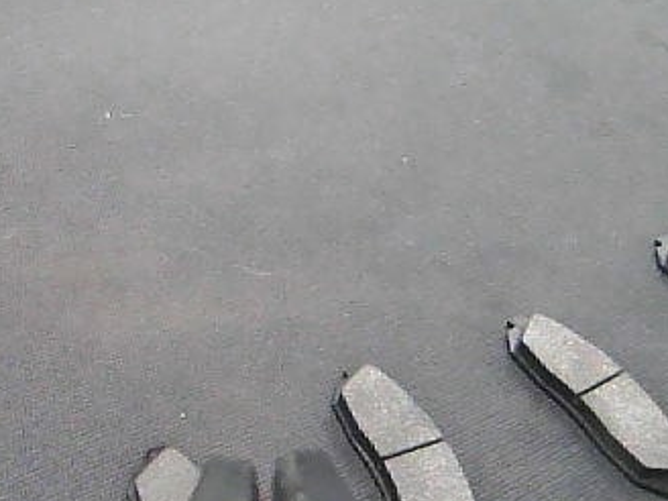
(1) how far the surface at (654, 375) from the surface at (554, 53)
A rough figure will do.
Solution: About 0.30 m
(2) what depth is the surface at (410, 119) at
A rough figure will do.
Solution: About 0.64 m
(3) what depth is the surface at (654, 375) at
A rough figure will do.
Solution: About 0.51 m
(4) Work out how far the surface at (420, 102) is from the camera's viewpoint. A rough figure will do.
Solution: About 0.65 m
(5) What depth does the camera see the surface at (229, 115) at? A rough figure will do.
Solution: About 0.61 m
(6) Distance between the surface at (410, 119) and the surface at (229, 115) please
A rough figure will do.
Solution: About 0.12 m
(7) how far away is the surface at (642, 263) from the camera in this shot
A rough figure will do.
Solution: About 0.57 m
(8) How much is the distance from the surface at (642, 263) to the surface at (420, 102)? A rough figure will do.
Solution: About 0.17 m
